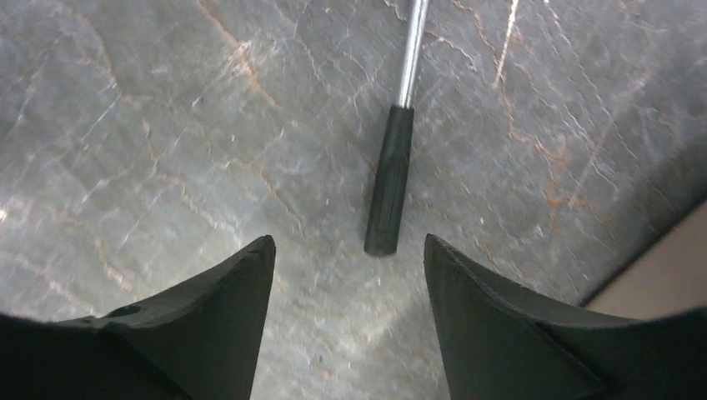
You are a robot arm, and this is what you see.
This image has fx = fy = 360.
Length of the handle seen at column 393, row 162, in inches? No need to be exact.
Around 3 inches, longest side.
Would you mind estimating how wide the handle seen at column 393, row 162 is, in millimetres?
It's about 15 millimetres across.
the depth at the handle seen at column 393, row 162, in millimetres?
Around 182 millimetres.
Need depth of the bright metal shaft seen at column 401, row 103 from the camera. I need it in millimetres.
Close to 185 millimetres.
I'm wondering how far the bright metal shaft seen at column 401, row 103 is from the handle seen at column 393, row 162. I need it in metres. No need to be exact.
roughly 0.03 metres
